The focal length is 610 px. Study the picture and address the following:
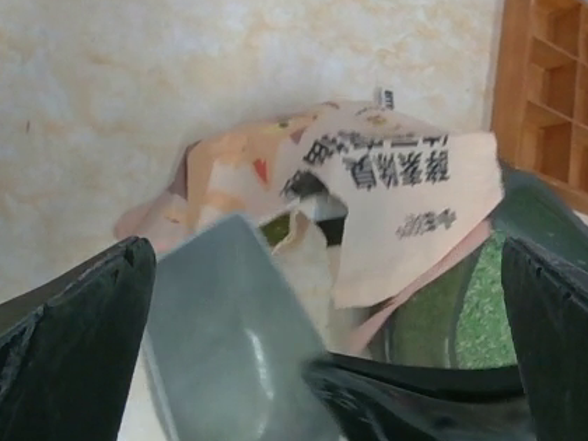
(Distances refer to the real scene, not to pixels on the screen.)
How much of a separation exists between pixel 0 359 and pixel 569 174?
72.1cm

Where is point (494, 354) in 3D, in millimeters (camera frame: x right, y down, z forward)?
(221, 146, 662)

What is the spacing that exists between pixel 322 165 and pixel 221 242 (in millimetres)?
146

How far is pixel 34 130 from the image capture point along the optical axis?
48.5 centimetres

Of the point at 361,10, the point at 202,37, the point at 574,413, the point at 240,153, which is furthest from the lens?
the point at 361,10

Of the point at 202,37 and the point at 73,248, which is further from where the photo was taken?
the point at 202,37

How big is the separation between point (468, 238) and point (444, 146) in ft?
0.238

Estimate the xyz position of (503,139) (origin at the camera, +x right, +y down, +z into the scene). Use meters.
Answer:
(0.243, -0.094, 0.685)

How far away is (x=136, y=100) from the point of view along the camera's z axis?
0.523 m

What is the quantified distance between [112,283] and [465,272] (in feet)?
1.441

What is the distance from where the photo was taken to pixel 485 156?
45.7 centimetres

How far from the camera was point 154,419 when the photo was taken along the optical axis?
20.02 inches

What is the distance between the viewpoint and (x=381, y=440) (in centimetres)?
26.4

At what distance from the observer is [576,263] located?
71.2 centimetres

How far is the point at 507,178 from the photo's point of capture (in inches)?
21.81

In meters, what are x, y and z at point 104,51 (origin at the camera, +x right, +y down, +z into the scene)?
(-0.161, -0.145, 0.514)

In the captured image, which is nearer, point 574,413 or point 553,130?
point 574,413

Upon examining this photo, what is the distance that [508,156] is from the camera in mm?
670

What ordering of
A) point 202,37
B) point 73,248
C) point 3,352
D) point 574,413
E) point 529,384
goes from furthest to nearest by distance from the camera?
point 202,37 > point 73,248 > point 529,384 > point 574,413 > point 3,352

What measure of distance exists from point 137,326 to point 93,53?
1.393 feet

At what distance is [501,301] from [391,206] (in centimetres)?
33.6

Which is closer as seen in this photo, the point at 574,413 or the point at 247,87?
the point at 574,413

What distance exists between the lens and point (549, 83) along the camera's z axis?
2.476 feet
